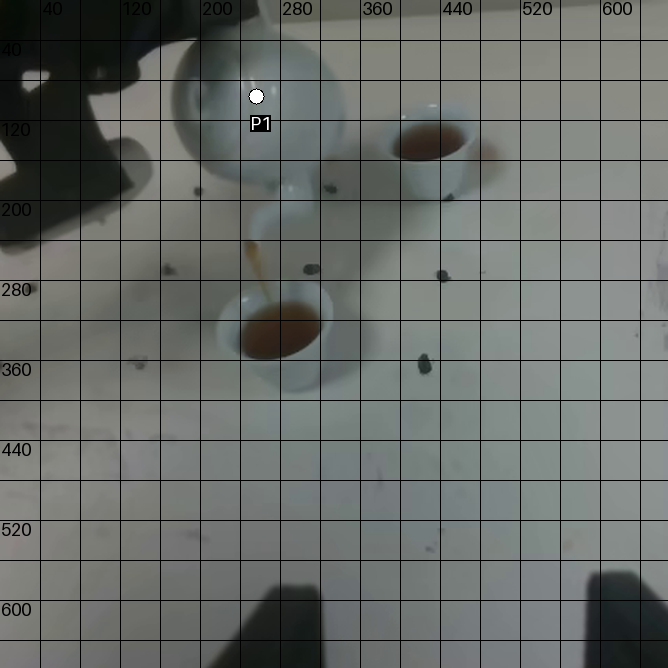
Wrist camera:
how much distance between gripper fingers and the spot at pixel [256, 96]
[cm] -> 34.0 centimetres
